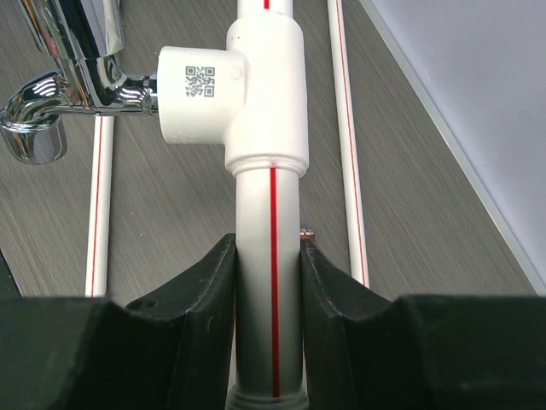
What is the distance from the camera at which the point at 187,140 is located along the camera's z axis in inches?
5.18

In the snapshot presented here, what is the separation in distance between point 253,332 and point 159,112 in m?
0.088

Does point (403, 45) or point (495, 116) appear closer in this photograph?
point (495, 116)

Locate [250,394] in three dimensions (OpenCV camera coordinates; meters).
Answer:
(-0.008, 0.065, 0.113)

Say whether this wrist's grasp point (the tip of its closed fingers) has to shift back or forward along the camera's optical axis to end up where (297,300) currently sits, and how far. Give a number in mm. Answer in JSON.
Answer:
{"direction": "back", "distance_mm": 28}

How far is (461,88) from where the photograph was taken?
56.0cm

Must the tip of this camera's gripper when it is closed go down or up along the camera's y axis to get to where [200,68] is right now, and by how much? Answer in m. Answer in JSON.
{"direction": "up", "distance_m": 0.067}

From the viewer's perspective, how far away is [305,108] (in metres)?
0.138

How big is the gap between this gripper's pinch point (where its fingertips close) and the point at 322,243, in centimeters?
38.6

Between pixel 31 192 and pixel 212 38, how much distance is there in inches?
14.40

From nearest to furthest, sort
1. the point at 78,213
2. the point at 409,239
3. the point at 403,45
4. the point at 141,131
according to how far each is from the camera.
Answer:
the point at 78,213 → the point at 141,131 → the point at 409,239 → the point at 403,45

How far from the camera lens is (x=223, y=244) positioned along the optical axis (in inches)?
5.12

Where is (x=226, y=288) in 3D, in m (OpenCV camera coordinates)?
(-0.014, 0.025, 0.098)

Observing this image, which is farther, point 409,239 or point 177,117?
point 409,239

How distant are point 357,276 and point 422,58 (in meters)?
0.413

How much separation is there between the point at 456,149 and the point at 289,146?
579 millimetres

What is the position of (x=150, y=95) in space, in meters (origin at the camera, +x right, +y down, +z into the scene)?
(-0.045, -0.040, 0.122)

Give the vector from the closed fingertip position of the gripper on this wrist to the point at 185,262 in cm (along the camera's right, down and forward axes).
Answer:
(-12.7, 6.7, 33.8)

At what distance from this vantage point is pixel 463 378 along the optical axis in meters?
0.029

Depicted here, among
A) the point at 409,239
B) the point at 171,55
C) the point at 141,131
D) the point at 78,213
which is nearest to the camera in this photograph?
the point at 171,55

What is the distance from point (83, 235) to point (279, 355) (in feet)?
1.476

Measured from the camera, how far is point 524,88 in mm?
471

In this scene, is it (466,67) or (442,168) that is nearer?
(466,67)

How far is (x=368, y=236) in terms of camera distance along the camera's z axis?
1.770 ft

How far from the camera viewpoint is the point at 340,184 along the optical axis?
548mm

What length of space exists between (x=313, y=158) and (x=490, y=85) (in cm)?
29.4

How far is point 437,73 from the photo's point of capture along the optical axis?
0.589 meters
